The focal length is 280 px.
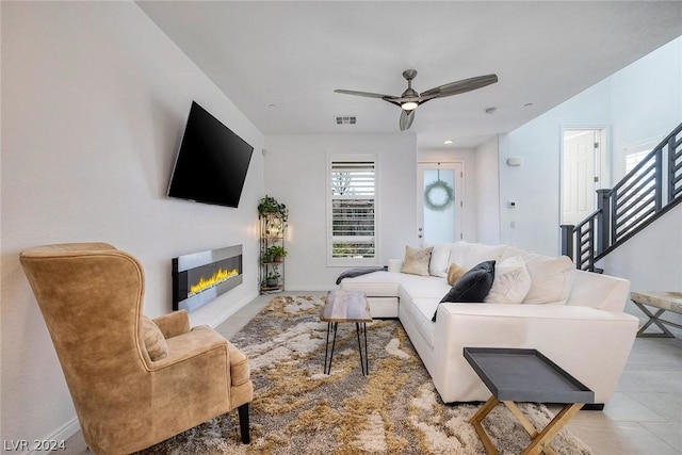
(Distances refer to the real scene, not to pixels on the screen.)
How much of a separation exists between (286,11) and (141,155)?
57.9 inches

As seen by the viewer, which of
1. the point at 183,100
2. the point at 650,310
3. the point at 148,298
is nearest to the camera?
the point at 148,298

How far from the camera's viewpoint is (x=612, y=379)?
1.65 m

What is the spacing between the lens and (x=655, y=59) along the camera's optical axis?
14.4 feet

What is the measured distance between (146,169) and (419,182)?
5155 mm

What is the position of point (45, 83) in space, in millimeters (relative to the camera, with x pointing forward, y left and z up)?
(1394, 1459, 710)

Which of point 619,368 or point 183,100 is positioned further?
point 183,100

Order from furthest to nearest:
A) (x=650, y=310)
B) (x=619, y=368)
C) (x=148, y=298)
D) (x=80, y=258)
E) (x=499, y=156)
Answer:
(x=499, y=156) → (x=650, y=310) → (x=148, y=298) → (x=619, y=368) → (x=80, y=258)

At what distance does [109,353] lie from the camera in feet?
3.56

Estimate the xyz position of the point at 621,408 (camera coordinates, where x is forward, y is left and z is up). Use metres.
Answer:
(1.74, -1.73, -1.12)

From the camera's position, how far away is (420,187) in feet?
20.1

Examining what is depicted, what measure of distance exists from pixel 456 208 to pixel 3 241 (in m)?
6.30

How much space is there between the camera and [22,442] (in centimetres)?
130

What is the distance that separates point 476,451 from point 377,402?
581 mm

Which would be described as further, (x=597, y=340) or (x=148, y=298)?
(x=148, y=298)

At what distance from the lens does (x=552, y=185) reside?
514cm

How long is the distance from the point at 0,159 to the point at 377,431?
2189mm

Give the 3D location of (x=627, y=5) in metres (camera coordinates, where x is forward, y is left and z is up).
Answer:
(2.00, -2.02, 1.57)

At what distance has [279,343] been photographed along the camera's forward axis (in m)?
2.65

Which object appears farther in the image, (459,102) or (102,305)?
(459,102)

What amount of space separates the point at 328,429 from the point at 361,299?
1126 millimetres

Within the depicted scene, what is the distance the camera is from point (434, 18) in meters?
2.10

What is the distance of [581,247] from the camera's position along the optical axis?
14.4ft
